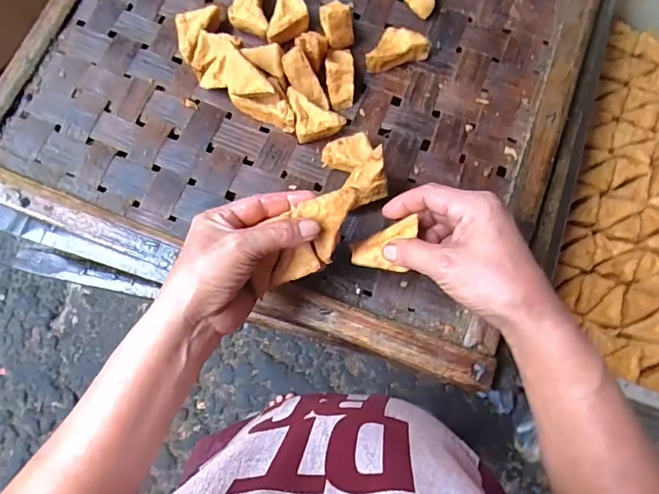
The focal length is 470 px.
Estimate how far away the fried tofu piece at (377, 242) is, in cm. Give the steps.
Opposite edges: (351, 263), (417, 215)
Real span ≈ 7.0 cm
Apparent span = √((417 - 351)² + (263 - 215)²) = 82 px
Distance = focal length · real span / apparent span = 470 · 7.0 / 82 = 40.1 cm
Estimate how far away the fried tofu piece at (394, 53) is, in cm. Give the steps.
Opposite edges: (364, 59), (429, 41)
Real span ≈ 7.5 cm
Apparent span = √((429 - 364)² + (59 - 41)²) = 67 px
Distance = focal length · real span / apparent span = 470 · 7.5 / 67 = 52.6 cm
